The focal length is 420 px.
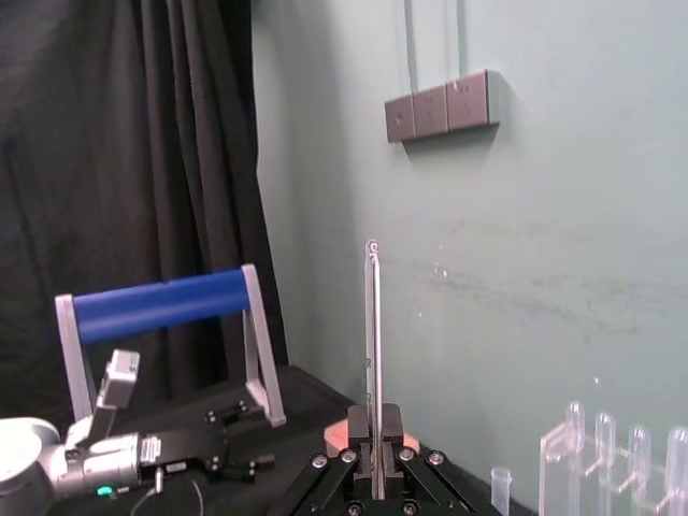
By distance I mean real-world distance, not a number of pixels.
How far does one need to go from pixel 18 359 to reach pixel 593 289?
1.456 metres

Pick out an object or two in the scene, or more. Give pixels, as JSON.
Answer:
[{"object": "rod", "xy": [371, 321]}]

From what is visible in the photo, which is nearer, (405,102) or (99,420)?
(99,420)

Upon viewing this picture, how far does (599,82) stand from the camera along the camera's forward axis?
1.978 ft

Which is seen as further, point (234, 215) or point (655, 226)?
point (234, 215)

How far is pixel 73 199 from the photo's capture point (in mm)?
1178

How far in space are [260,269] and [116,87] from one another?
0.656m

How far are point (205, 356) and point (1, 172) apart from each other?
734mm

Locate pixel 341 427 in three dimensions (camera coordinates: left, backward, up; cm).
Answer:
(1.0, -62.7, -24.1)

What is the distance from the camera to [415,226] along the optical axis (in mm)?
966

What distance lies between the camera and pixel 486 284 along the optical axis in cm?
83.0

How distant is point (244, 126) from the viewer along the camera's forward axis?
104.9 cm

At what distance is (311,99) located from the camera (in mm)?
1220

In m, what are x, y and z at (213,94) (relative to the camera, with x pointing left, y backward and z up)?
(0.326, -1.017, 0.413)

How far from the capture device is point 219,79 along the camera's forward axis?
1023 millimetres

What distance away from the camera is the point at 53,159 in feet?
3.777

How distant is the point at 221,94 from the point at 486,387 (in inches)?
35.79

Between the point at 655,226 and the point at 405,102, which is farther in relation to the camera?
the point at 405,102
